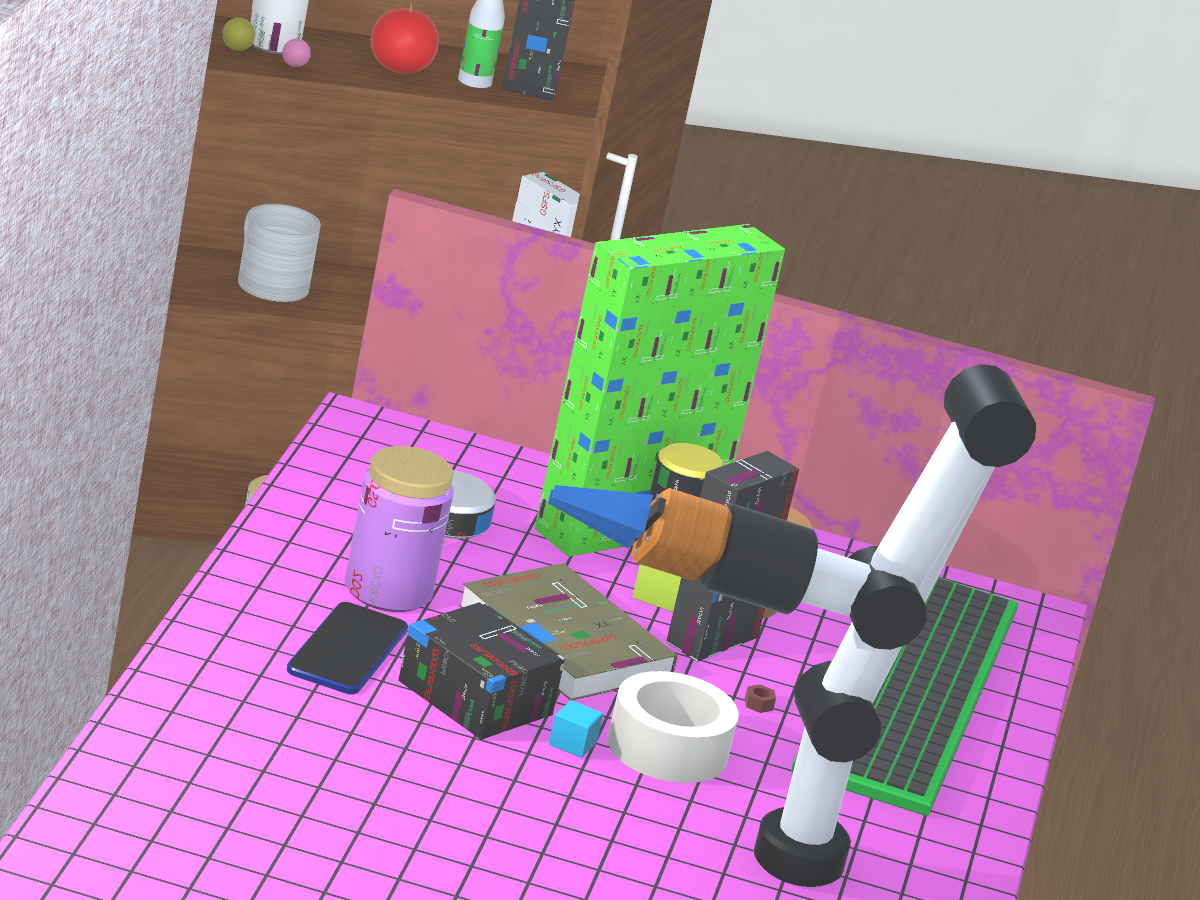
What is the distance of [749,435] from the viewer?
4.07 metres

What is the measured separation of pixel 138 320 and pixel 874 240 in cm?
249.8

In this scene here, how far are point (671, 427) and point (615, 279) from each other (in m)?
0.19

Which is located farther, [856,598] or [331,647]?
[331,647]

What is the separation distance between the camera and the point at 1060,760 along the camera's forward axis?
4.81m

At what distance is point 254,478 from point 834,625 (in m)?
1.47

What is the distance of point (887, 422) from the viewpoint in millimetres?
4026

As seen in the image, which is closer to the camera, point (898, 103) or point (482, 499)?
point (482, 499)

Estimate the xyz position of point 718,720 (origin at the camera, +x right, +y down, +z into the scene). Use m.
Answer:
(0.106, 0.241, 3.426)

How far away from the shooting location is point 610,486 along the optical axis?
3.73 meters

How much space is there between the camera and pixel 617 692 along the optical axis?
139.03 inches

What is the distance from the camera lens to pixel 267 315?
473.9cm

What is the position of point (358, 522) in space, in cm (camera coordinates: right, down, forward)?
(-22.4, 6.7, 356.5)

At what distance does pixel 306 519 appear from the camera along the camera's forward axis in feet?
12.17

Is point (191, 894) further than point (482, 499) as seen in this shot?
No

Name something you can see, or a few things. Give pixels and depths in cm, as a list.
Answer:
- book (574,627): 357.3 cm
- jar (400,529): 353.6 cm

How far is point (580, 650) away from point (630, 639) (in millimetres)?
60

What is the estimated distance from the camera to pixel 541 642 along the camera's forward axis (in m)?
3.46
